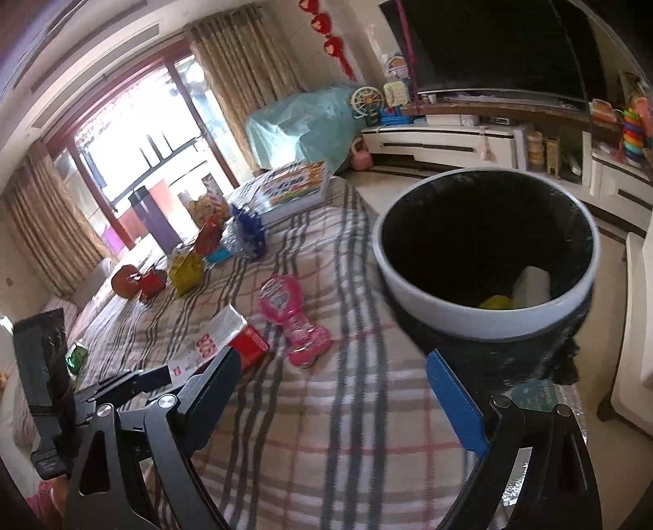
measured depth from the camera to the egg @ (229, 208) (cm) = Not in this picture.
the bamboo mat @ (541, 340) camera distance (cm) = Not in the image.
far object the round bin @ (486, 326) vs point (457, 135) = point (457, 135)
